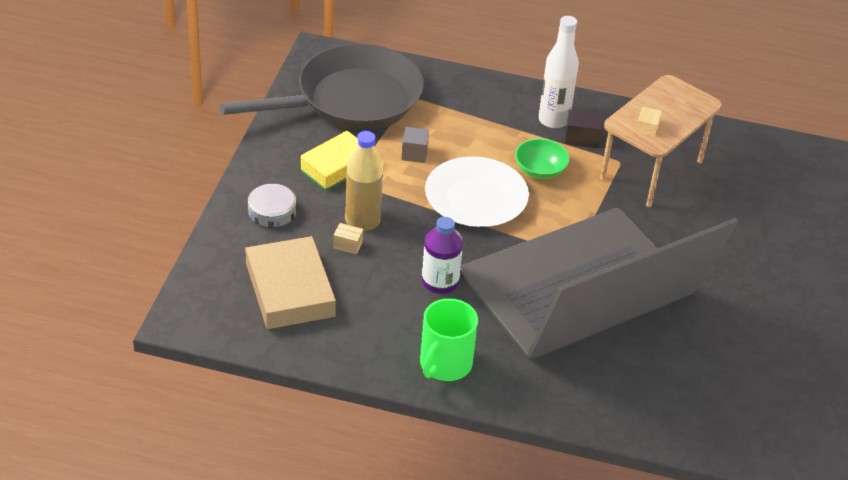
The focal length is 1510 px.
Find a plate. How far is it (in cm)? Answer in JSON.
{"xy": [476, 191], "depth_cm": 276.9}
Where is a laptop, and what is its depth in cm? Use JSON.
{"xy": [597, 297], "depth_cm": 240.2}
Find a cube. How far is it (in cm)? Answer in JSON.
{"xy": [415, 145], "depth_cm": 279.7}
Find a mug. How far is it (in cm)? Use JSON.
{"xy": [448, 339], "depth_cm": 237.4}
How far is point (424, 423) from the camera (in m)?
3.489
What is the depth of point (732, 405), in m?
2.440
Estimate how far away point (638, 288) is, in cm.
246.2
